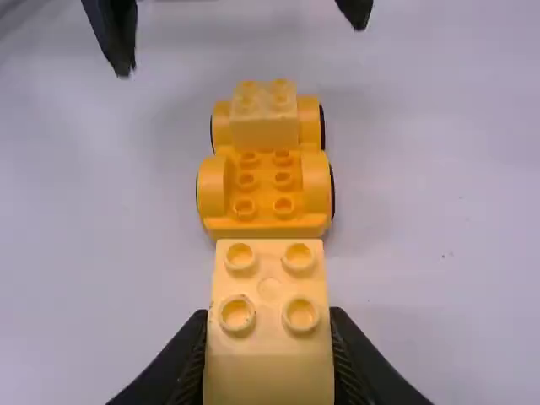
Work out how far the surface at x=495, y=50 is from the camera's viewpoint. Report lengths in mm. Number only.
261
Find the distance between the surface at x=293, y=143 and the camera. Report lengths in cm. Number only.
15.9
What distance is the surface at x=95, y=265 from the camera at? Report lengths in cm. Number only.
15.3
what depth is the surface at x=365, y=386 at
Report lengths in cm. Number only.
5.9
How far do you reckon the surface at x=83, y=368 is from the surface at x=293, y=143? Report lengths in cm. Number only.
12.7
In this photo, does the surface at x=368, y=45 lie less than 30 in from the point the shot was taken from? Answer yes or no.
yes
